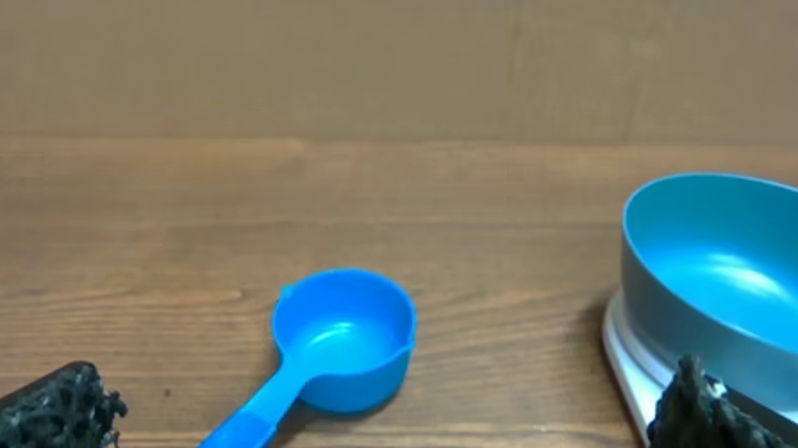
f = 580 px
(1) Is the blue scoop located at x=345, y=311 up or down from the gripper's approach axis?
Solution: down
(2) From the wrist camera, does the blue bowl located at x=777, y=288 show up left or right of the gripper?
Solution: right
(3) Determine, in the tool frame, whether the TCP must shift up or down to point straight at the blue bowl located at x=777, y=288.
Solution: down
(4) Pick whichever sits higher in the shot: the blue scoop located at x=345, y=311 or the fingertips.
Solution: the blue scoop located at x=345, y=311
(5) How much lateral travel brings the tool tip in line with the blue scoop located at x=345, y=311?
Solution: left 1.3 inches
